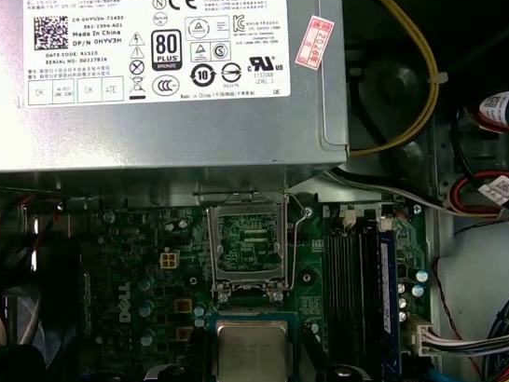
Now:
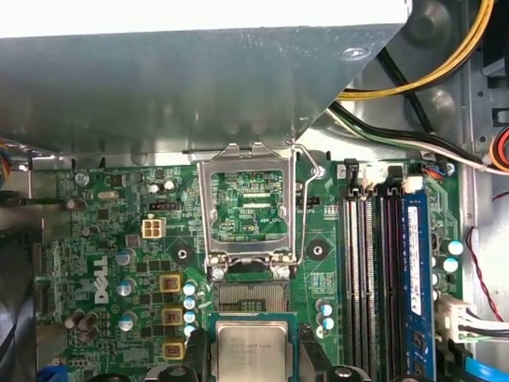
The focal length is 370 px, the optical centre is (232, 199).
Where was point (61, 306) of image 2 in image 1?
[90, 324]
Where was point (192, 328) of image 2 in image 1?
hidden
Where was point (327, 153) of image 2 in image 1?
[315, 194]
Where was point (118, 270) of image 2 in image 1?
[139, 295]
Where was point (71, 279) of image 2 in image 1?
[99, 302]
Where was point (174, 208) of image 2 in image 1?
[187, 243]
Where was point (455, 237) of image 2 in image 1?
[422, 266]
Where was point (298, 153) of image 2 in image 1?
[290, 199]
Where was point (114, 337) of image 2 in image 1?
[135, 351]
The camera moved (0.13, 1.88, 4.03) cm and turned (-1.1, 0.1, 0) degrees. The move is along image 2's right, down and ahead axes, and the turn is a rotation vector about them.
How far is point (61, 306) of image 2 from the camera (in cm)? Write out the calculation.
Same point in image 1: (90, 324)
Lens distortion: small
Without the rotation = (90, 324) rotated by (1.1, -0.1, 0) degrees = (90, 316)
Shift in x = 90 - 61 = 29 px
Pixels from centre = 90 - 232 = -142 px
Depth = (focal length * move right - pixels from centre * move ahead) / shift = (370 * 0.13 - (-142) * 4.03) / 29 = (48.1 - (-572.26)) / 29 = 620.36 / 29 = 21.4 cm
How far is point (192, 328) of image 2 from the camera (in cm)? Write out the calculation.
Same point in image 1: hidden, so can't triangulate
Estimated depth: about 19.9 cm
